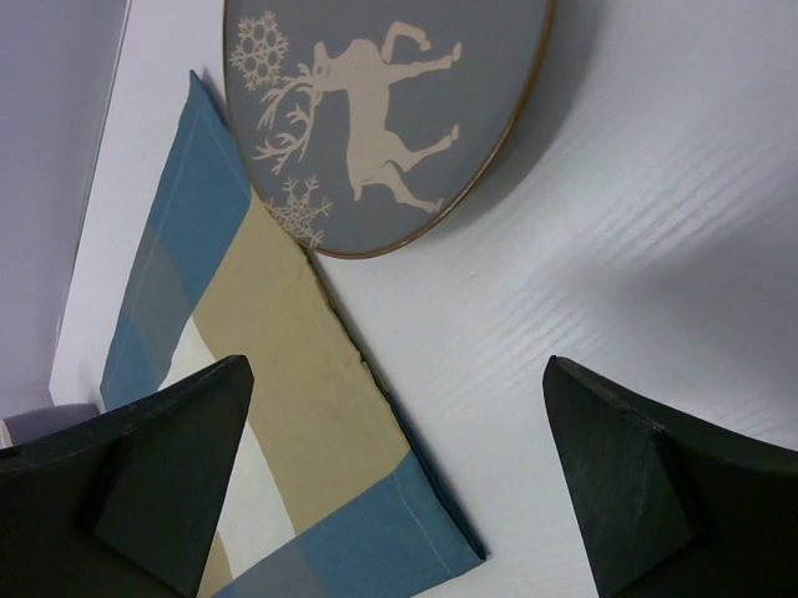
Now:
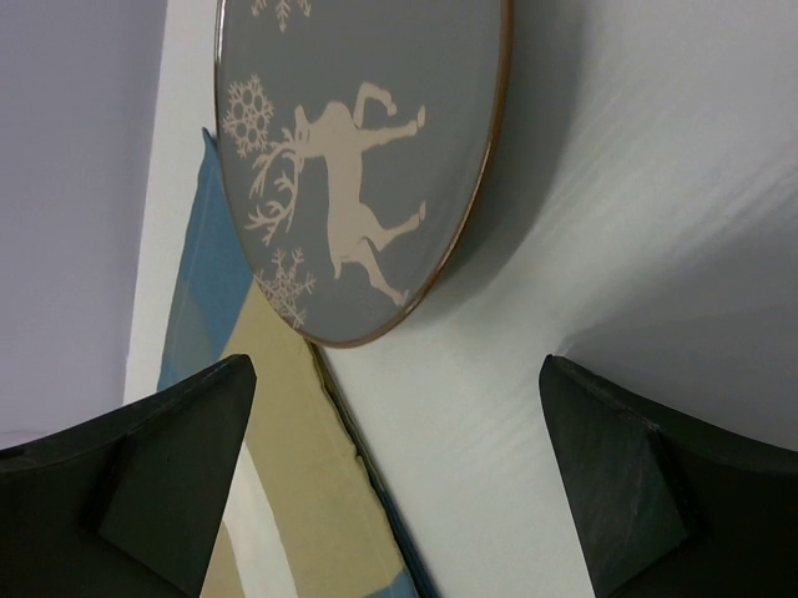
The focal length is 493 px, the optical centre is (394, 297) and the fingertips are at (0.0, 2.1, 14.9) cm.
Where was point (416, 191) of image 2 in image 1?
[449, 116]
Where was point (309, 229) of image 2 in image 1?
[326, 158]
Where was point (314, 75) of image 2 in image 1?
[338, 13]
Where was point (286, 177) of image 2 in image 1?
[300, 110]
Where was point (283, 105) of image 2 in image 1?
[300, 42]
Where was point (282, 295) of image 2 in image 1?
[295, 219]
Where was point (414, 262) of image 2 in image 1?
[446, 177]
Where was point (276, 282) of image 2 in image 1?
[287, 208]
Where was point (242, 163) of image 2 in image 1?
[250, 97]
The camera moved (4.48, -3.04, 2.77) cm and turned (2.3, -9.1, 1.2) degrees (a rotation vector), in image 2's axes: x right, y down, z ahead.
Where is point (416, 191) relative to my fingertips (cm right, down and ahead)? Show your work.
Same point in image 1: (449, 116)
Lens distortion: small
Corrected for the turn = (449, 116) rotated by (-2.3, 9.1, -1.2) degrees = (525, 131)
Disparity in x = 525 - 416 = 109 px
Pixels from centre = 525 - 394 = 131 px
Depth = (focal length * move right - pixels from centre * move ahead) / disparity = (493 * 4.48 - 131 * 2.77) / 109 = (2208.64 - 362.87) / 109 = 1845.77 / 109 = 16.9 cm
Right of the camera = (x - centre x) * depth / focal length = (416 - 394) * 16.9 / 493 = 0.8 cm
Down from the camera = (y - centre y) * depth / focal length = (191 - 297) * 16.9 / 493 = -3.6 cm
From the fingertips = (right, down, depth) - fingertips = (0.8, -3.6, 16.9) - (0.0, 2.1, 14.9) = (0.8, -5.7, 2.0) cm
Between the fingers? no
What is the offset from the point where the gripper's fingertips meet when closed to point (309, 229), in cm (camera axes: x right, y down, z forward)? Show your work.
Same point in image 1: (326, 158)
Lens distortion: small
Corrected for the turn = (326, 158) rotated by (-2.3, 9.1, -1.2) degrees = (402, 181)
Disparity in x = 402 - 309 = 93 px
Pixels from centre = 402 - 394 = 8 px
Depth = (focal length * move right - pixels from centre * move ahead) / disparity = (493 * 4.48 - 8 * 2.77) / 93 = (2208.64 - 22.16) / 93 = 2186.48 / 93 = 23.5 cm
Right of the camera = (x - centre x) * depth / focal length = (309 - 394) * 23.5 / 493 = -4.1 cm
Down from the camera = (y - centre y) * depth / focal length = (229 - 297) * 23.5 / 493 = -3.2 cm
From the fingertips = (right, down, depth) - fingertips = (-4.1, -3.2, 23.5) - (0.0, 2.1, 14.9) = (-4.1, -5.3, 8.6) cm
Between the fingers? no
